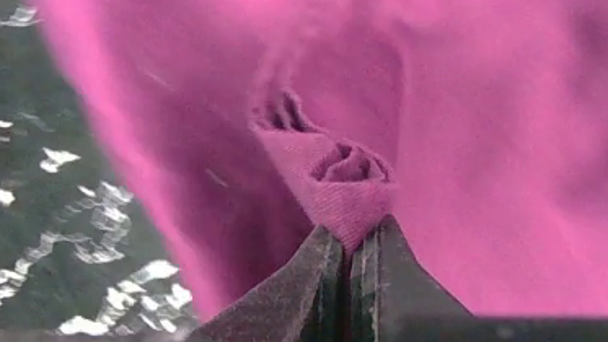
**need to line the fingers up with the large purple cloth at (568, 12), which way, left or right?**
right

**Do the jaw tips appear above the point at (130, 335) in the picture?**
yes

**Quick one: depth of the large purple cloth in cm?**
21.8 centimetres

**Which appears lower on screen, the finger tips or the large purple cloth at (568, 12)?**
the finger tips

